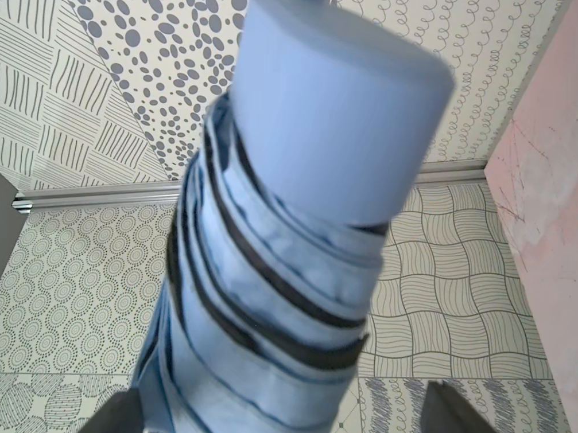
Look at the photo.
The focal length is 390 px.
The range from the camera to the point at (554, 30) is 49 cm.
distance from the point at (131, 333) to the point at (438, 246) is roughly 55 cm
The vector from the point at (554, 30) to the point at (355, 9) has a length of 26 cm.
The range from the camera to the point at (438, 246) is 70 cm.
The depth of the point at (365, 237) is 7 cm.
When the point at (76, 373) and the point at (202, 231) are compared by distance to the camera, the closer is the point at (202, 231).
